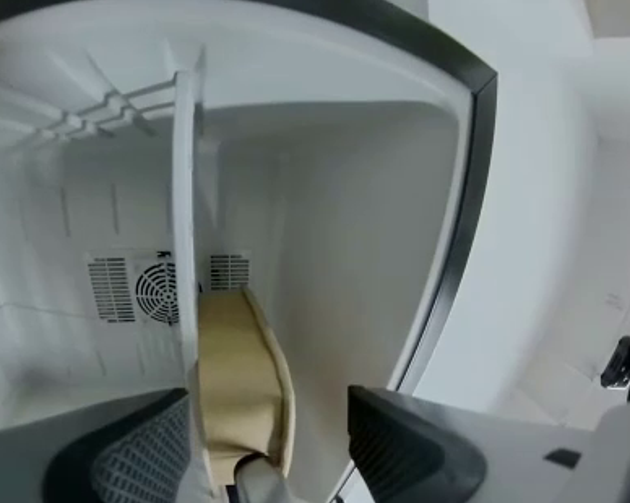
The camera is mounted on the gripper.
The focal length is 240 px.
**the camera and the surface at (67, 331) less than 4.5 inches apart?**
No

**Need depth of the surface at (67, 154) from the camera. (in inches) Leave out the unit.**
6.6

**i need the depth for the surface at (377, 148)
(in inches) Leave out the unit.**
5.4

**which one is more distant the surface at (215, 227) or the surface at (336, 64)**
surface at (215, 227)

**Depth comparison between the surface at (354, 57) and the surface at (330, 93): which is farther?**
surface at (330, 93)

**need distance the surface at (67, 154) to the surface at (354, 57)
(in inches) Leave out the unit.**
11.1

